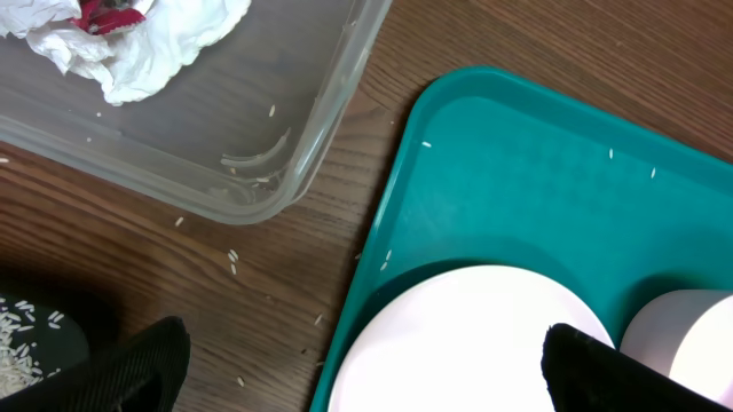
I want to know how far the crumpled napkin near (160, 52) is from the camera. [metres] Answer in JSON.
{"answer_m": 0.196}
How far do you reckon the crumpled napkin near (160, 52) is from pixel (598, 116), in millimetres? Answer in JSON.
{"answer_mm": 266}
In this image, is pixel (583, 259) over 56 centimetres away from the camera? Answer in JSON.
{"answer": false}
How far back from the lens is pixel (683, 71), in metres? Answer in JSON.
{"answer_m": 0.267}
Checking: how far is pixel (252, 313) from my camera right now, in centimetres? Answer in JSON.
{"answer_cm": 22.2}
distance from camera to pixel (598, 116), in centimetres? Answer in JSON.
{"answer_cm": 24.2}
